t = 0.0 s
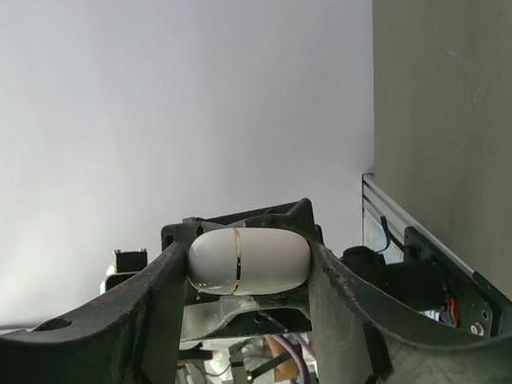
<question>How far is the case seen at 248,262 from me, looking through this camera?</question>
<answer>5.1 inches</answer>
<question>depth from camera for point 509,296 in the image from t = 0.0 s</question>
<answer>13.6 inches</answer>
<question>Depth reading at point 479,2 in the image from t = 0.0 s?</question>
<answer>13.2 inches</answer>
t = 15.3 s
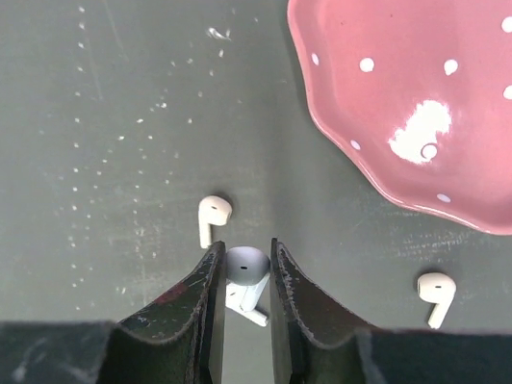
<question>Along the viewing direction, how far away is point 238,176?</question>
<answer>8.3 inches</answer>
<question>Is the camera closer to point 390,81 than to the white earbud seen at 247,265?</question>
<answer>no</answer>
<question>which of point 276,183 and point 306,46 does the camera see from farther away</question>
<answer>point 276,183</answer>
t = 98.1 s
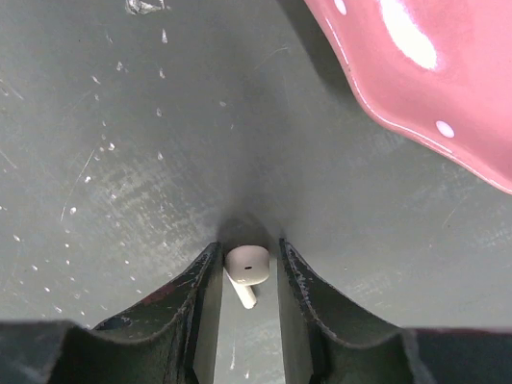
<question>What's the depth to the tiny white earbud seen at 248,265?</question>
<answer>5.6 inches</answer>
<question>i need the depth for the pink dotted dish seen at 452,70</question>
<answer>4.3 inches</answer>
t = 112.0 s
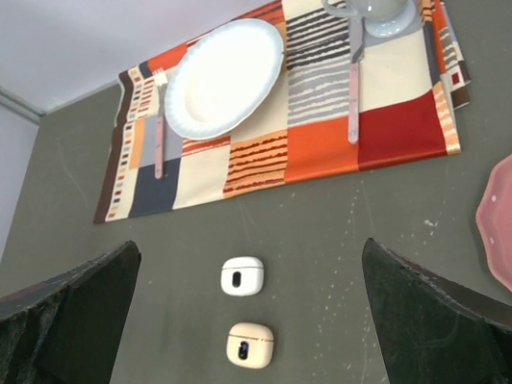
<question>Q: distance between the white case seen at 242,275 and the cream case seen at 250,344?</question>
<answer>3.0 inches</answer>
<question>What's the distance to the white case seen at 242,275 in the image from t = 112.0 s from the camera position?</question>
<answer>17.0 inches</answer>
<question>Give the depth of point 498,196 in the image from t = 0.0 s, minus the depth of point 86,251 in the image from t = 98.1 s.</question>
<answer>7.3 inches</answer>
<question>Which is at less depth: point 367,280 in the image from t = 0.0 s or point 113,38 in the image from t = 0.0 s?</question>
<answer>point 367,280 in the image from t = 0.0 s</answer>
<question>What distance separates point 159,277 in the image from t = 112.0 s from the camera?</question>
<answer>20.6 inches</answer>
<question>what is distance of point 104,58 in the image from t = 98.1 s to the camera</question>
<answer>4.9 inches</answer>
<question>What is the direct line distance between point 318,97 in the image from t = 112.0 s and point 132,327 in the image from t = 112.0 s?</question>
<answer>15.9 inches</answer>
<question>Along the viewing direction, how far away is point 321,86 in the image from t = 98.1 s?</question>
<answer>4.8 inches</answer>
